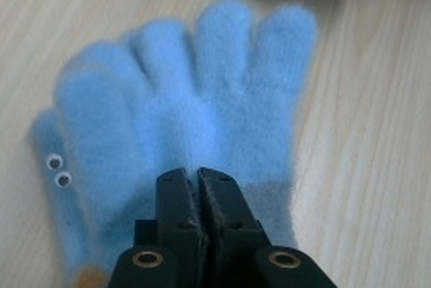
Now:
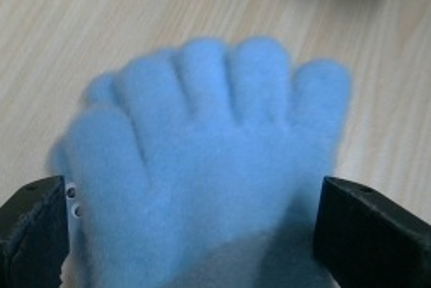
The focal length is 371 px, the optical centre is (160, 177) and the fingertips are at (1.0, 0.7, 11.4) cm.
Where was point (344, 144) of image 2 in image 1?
[308, 153]
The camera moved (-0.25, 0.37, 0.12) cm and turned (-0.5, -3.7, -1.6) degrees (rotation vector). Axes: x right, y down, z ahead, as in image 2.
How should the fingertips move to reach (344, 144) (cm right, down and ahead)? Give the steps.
Same point in image 1: (308, 153)
Lens distortion: small
With the camera's turn undone = (308, 153) rotated by (0.5, 3.7, 1.6) degrees = (337, 154)
Disparity in y = 154 − 144 = 10 px
Pixels from centre = 154 − 177 = -23 px
Depth = (focal length × move down − pixels from centre × move ahead) ÷ disparity = (371 × 0.37 − (-23) × 0.12) ÷ 10 = (137.27 − (-2.76)) ÷ 10 = 140.03 ÷ 10 = 14.0 cm
Right of the camera = (x − centre x) × depth ÷ focal length = (344 − 160) × 14.0 ÷ 371 = 6.9 cm
Down from the camera = (y − centre y) × depth ÷ focal length = (144 − 177) × 14.0 ÷ 371 = -1.2 cm
From the fingertips = (right, down, depth) − fingertips = (6.9, -1.2, 14.0) − (1.0, 0.7, 11.4) = (5.9, -1.9, 2.6) cm
Is that point where the fingertips would close? no
